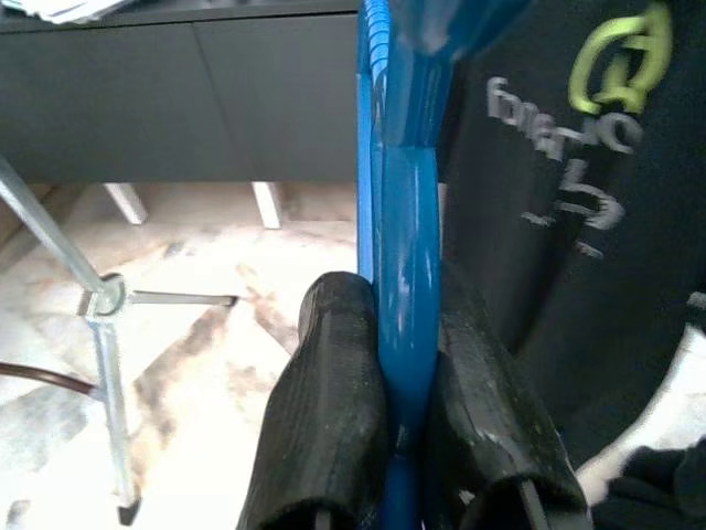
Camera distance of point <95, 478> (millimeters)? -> 779 mm
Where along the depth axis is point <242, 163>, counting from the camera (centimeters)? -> 90.5 cm
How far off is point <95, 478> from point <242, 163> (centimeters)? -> 62.6 cm
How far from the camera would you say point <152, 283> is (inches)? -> 41.6 in
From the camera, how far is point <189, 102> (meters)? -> 0.817 m
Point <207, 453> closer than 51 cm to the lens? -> no
